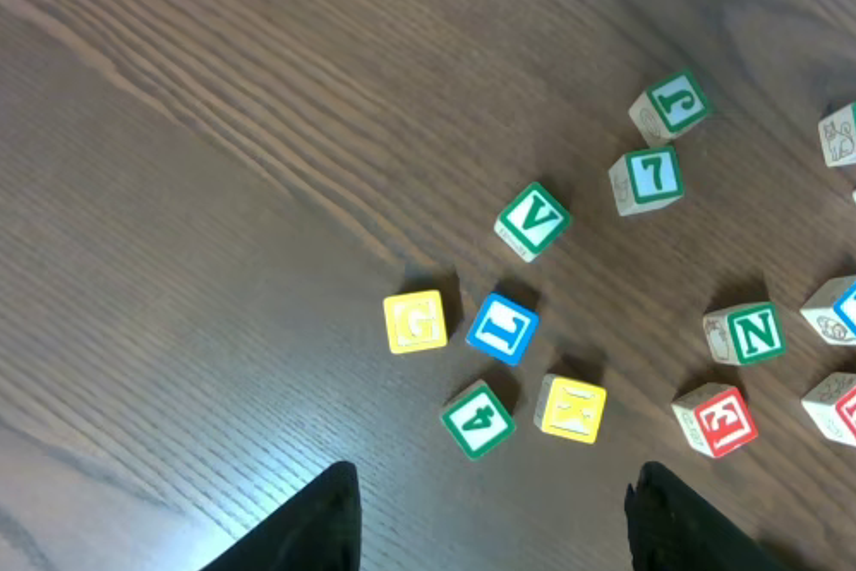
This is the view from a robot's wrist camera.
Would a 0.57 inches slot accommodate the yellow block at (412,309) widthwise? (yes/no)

no

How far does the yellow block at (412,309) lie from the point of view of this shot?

295 millimeters

